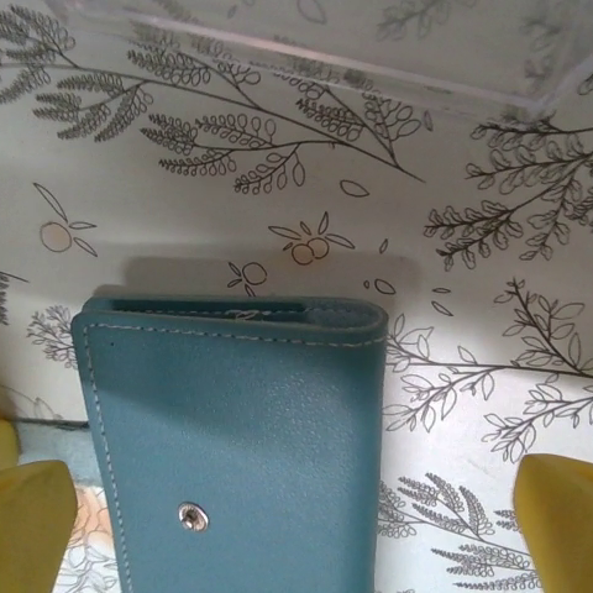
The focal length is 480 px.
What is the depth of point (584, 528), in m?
0.074
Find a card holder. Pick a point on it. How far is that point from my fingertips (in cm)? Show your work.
Where the fingertips would meet: at (295, 479), depth ≈ 9.3 cm
Card holder: at (234, 408), depth ≈ 10.7 cm
Ahead = object depth - fingertip depth = 10.7 - 9.3 = 1.4 cm
Right of the fingertips ≈ -1.3 cm
Down from the fingertips ≈ -1.1 cm
Total distance = √(ahead² + right² + down²) = √(1.4² + (-1.3)² + (-1.1)²) = 2.2 cm
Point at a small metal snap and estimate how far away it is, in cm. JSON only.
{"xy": [193, 518], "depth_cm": 12.1}
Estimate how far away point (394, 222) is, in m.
0.107
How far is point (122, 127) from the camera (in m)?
0.110
